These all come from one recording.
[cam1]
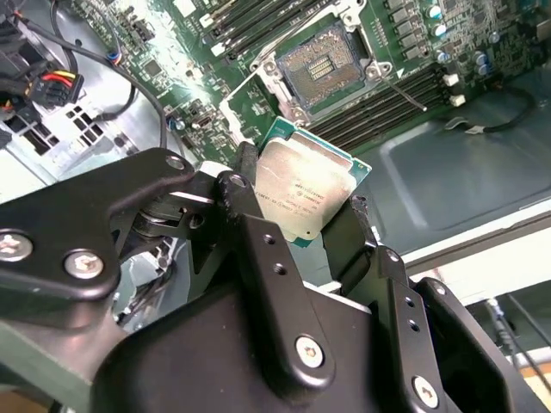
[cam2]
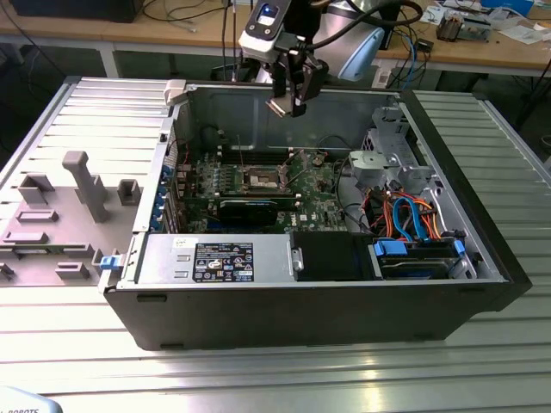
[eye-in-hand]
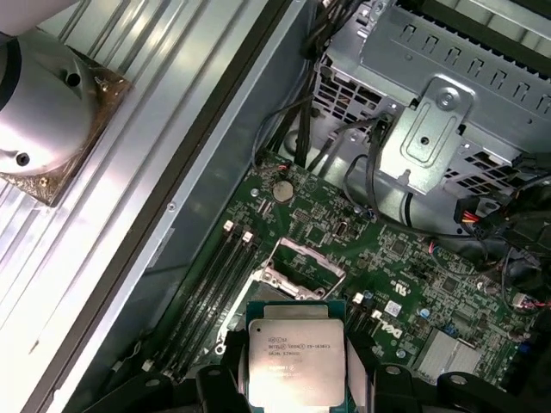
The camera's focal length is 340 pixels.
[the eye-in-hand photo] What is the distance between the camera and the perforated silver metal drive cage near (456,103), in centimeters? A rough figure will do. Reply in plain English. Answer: About 25 centimetres from the camera.
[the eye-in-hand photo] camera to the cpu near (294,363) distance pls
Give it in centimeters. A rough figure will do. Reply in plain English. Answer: It's about 15 centimetres away.
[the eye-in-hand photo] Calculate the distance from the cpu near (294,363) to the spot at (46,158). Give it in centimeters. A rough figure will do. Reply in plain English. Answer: My estimate is 32 centimetres.
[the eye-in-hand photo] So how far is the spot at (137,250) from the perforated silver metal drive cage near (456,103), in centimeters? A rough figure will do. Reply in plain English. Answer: 24 centimetres
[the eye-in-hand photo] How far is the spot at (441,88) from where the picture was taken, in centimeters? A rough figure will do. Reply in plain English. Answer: Around 25 centimetres.
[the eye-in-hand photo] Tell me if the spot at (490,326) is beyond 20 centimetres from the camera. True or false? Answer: true
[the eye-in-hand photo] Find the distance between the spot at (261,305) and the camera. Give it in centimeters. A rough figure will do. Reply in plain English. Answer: Close to 15 centimetres.
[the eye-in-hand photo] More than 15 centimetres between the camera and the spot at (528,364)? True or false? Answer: true
